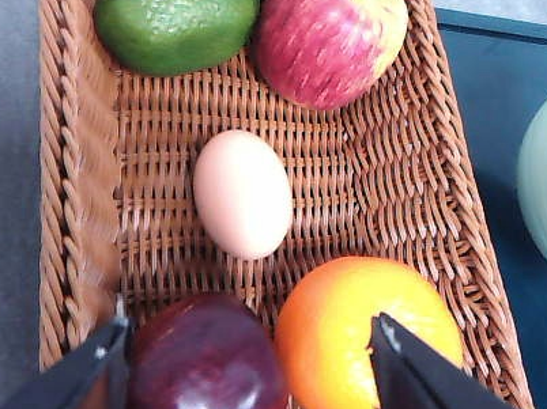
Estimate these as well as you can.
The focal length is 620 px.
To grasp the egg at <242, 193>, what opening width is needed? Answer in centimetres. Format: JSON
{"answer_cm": 4.4}
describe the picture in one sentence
A wicker basket holding an egg and several fruits, including an orange one and a dark purple one, with dark gripper fingers at the bottom edge.
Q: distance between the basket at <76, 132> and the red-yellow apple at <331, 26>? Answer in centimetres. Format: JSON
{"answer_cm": 12.4}
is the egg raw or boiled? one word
Unknown
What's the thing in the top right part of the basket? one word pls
Apple
